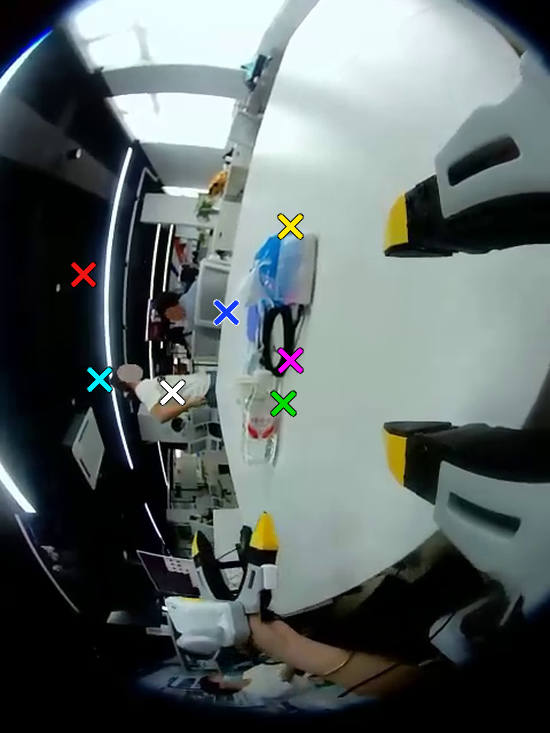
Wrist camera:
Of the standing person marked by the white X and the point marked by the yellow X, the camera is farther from the standing person marked by the white X.
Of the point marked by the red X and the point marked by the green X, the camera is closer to the point marked by the green X.
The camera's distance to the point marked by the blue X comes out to 3.9 feet.
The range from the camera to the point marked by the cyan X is 12.0 feet.
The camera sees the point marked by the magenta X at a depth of 1.3 feet.
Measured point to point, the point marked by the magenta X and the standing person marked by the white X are 5.0 feet apart.
